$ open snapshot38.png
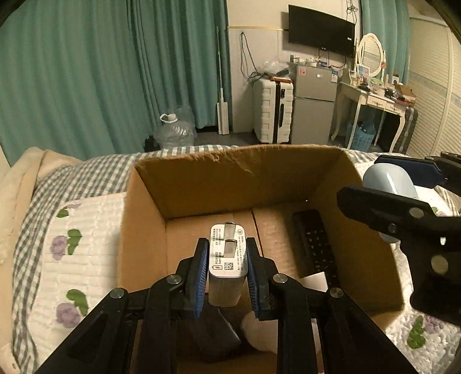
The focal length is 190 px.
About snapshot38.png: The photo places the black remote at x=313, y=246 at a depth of 0.21 m.
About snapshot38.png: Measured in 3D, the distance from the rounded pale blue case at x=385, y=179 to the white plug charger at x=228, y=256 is 0.10 m.
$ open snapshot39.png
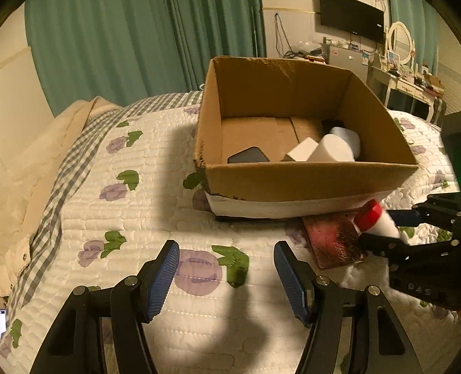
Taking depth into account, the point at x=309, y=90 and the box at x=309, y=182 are 0.20 m apart.
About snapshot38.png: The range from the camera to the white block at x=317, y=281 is 0.16 m.
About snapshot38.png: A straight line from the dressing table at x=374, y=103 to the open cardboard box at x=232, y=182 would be 1.85 m long.
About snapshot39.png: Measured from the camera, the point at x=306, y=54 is 1.22 m away.
